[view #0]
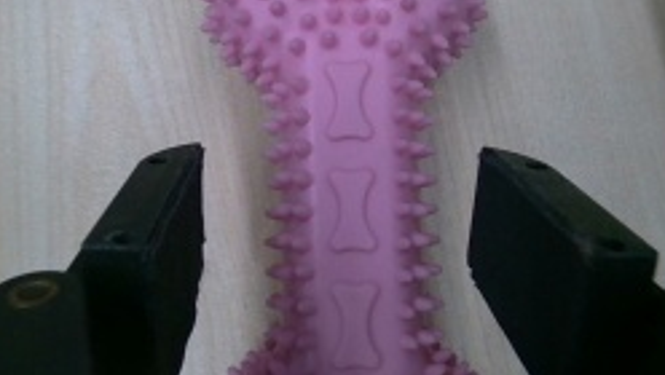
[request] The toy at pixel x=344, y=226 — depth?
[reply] About 11.1 centimeters.
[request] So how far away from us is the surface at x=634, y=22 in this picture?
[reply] About 14.2 centimeters.
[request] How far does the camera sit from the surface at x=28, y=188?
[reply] About 13.6 centimeters.
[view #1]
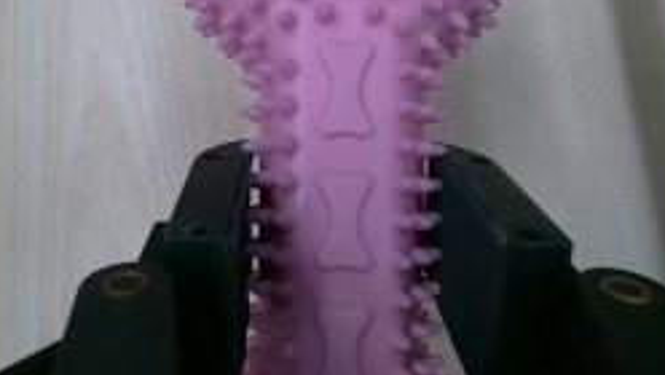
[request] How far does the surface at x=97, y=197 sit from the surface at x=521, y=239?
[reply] About 11.2 centimeters.
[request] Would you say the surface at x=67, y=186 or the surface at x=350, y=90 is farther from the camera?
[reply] The surface at x=67, y=186.
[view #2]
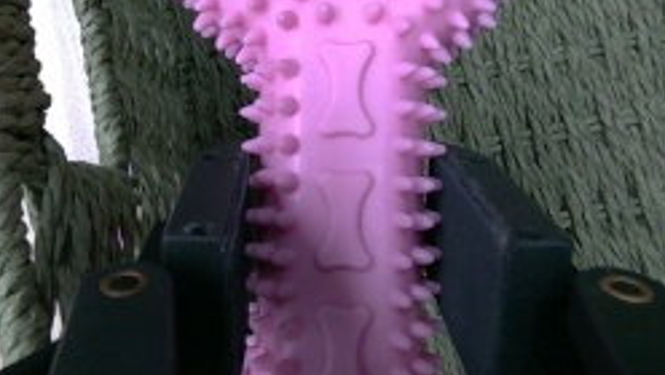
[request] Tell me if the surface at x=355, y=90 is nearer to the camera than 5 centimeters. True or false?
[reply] False.
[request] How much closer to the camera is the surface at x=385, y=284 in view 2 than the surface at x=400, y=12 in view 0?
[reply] 3.9 centimeters.
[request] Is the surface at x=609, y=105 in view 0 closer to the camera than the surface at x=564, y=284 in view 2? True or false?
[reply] False.
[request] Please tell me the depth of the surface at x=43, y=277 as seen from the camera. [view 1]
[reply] About 14.5 centimeters.
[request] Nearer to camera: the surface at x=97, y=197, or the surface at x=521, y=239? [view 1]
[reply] The surface at x=521, y=239.
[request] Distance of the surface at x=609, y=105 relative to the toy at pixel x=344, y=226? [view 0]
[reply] About 7.4 centimeters.
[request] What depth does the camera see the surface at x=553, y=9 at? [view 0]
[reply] About 14.2 centimeters.
